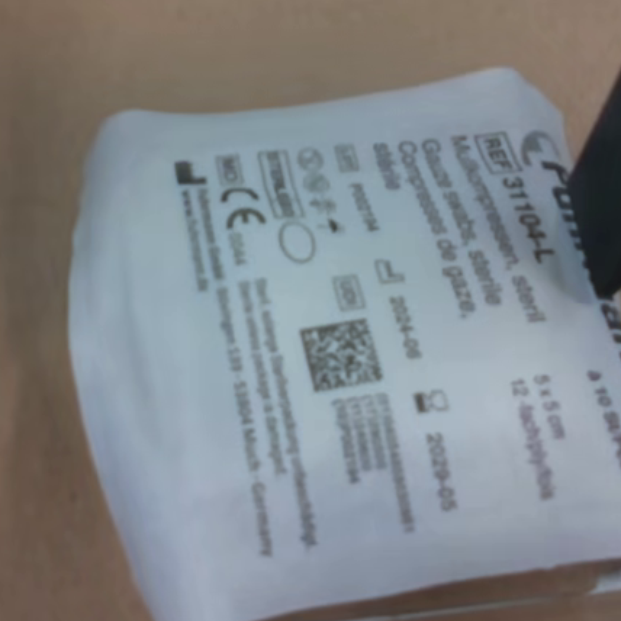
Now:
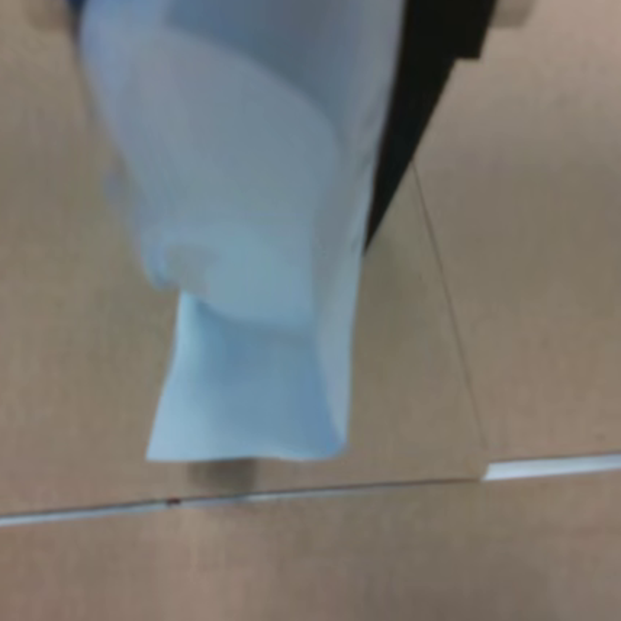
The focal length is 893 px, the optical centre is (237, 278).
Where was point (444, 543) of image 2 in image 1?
out of view
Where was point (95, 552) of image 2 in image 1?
out of view
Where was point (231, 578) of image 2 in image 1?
out of view
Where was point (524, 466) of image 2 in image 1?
out of view
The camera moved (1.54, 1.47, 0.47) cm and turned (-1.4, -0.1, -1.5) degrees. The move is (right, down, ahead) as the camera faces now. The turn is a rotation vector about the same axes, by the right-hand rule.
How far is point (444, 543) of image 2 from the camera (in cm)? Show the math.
Same point in image 1: out of view, so can't triangulate
Depth by eye ≈ 12.0 cm
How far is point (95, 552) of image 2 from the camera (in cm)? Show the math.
Same point in image 1: out of view, so can't triangulate
Depth by eye ≈ 11.5 cm
